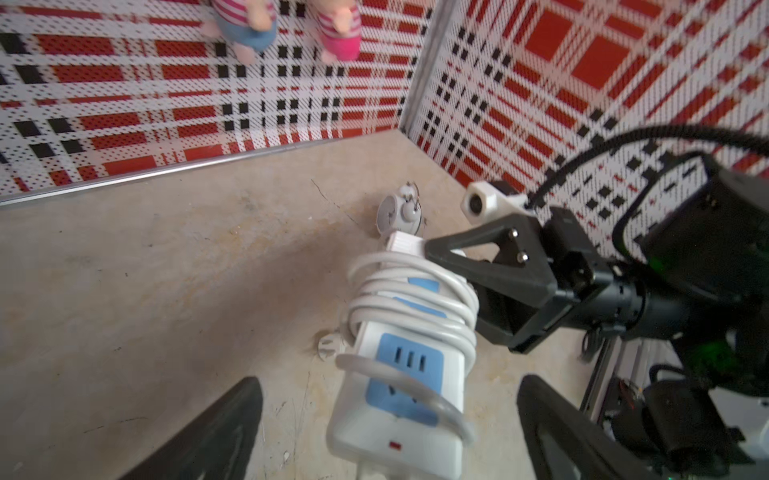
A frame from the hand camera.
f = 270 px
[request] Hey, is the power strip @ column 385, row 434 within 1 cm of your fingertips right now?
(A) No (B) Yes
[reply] A
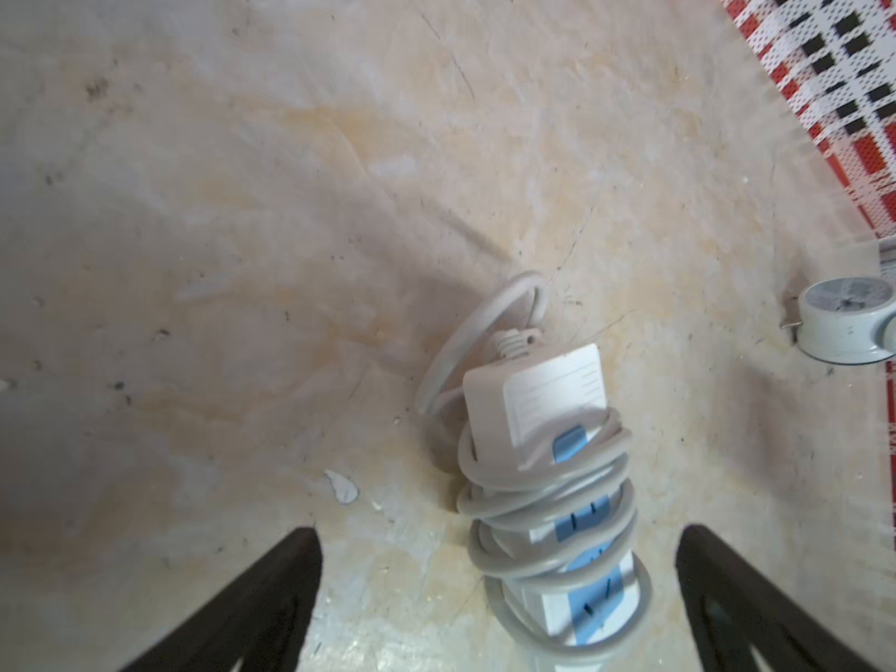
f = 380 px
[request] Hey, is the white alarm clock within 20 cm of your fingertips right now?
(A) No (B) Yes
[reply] A
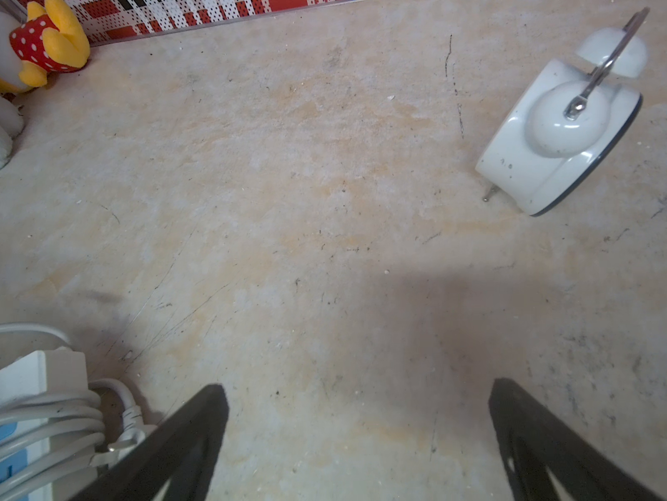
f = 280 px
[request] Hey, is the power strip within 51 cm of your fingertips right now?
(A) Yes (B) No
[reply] A
